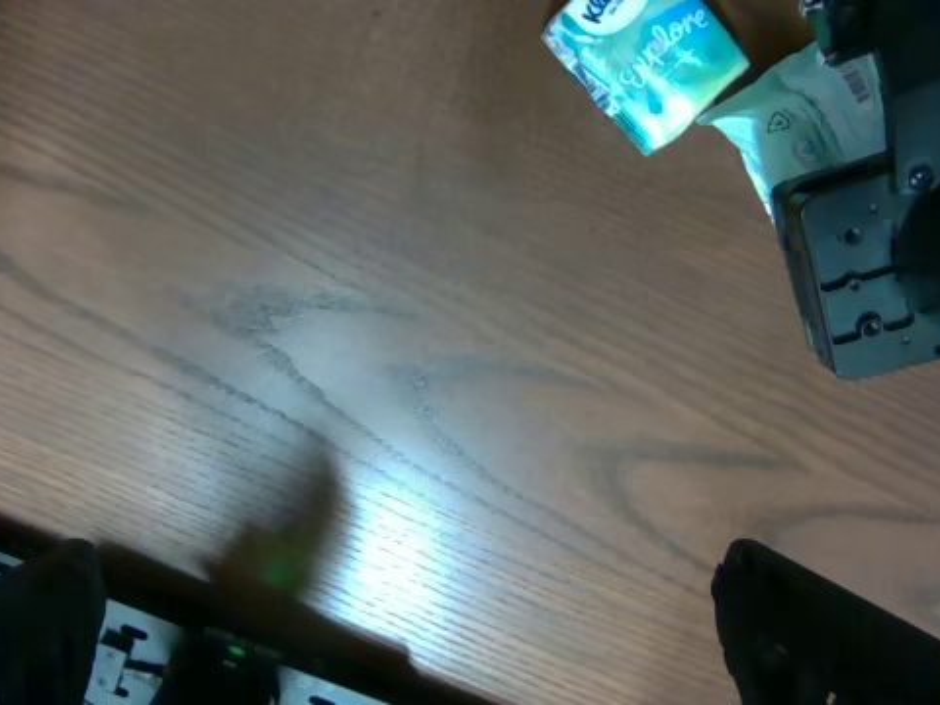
The sideways and vertical offset from the gripper's axis to the teal packet @ (653, 55) is 10.8 cm right and 6.8 cm up.
The depth of the teal packet @ (653, 55) is 26.9 cm.
